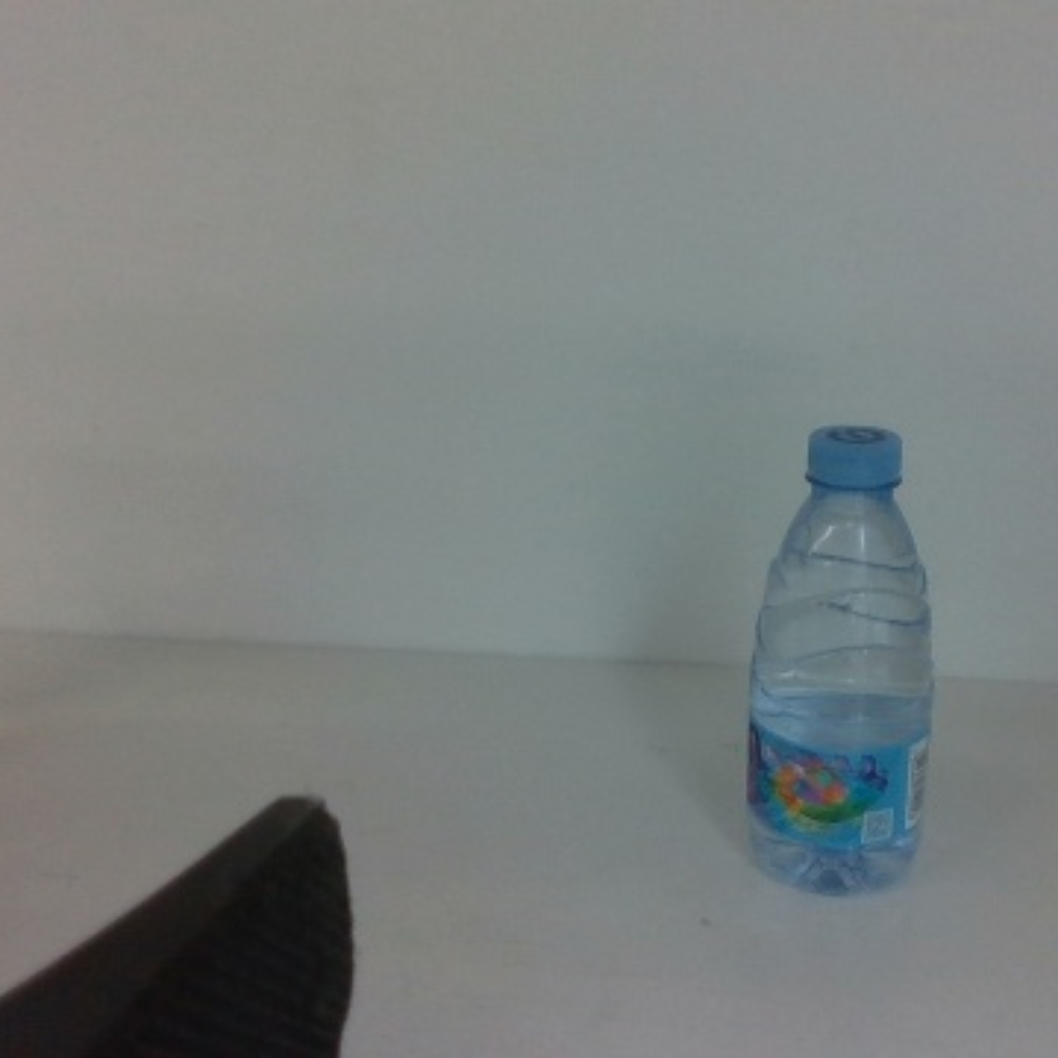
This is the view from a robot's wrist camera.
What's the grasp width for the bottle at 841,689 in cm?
6.2 cm
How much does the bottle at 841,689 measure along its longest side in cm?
16.7 cm
